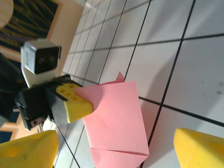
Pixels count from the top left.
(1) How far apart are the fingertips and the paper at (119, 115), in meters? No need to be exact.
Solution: Approx. 0.08 meters.
